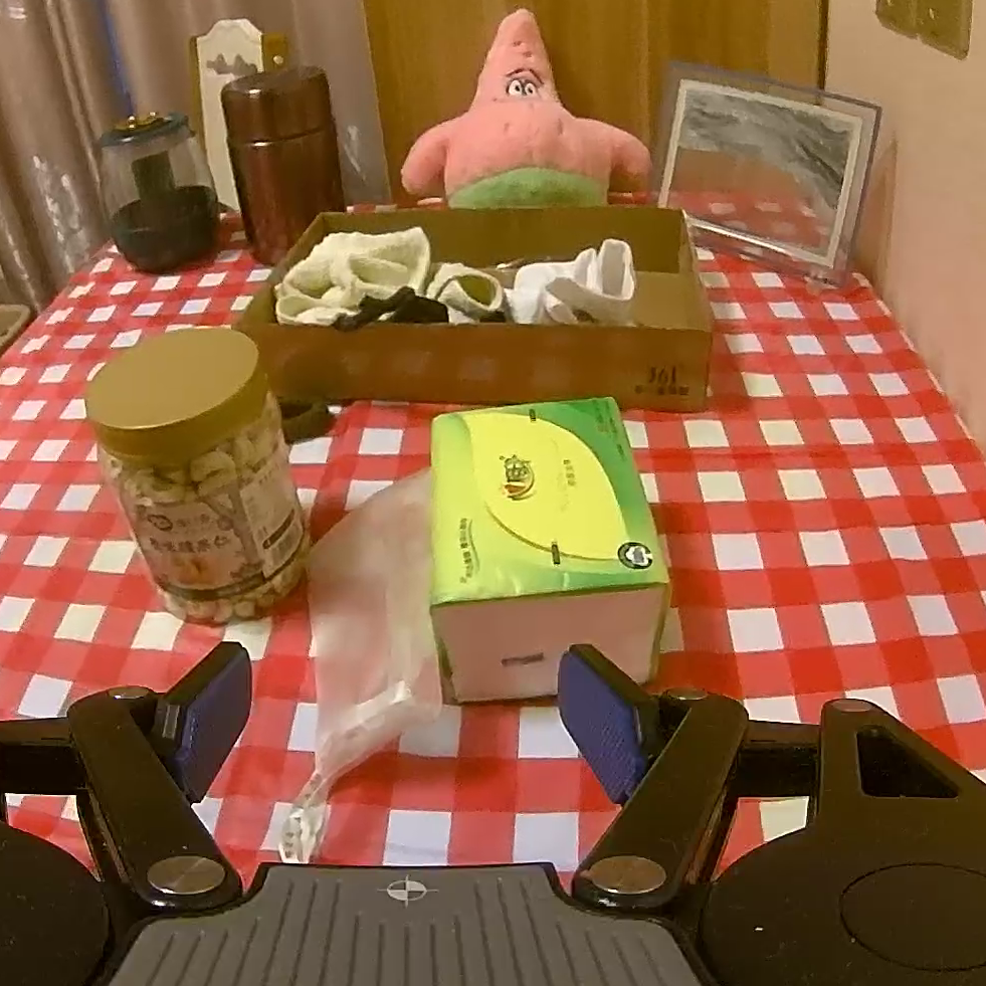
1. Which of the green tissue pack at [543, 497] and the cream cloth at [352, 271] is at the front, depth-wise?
The green tissue pack
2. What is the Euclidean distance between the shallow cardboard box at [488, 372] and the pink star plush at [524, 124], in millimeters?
292 mm
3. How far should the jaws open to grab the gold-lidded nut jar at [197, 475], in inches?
3.6 in
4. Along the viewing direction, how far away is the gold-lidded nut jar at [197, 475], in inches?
13.8 in
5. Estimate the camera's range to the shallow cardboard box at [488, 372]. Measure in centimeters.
50.7 cm
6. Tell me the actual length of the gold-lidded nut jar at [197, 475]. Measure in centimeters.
16.3 cm
